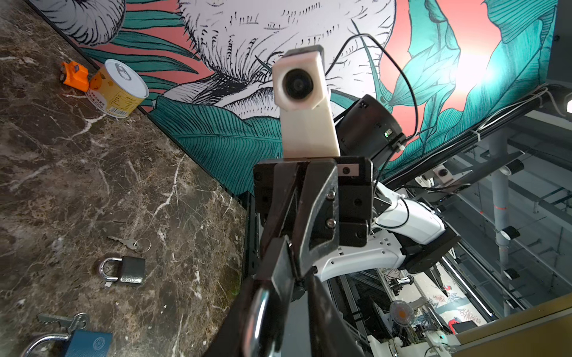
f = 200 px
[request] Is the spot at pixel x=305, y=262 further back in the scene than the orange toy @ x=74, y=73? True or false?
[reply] false
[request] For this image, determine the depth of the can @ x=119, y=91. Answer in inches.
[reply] I'd say 13.7 inches.
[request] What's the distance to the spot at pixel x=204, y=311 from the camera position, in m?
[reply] I'd estimate 0.329 metres.
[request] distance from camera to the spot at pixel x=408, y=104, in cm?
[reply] Approximately 58.7 centimetres.
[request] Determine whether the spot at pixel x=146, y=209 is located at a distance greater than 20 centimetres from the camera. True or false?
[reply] true
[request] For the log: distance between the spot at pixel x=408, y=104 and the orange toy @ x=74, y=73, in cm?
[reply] Somewhere around 76.0 centimetres.
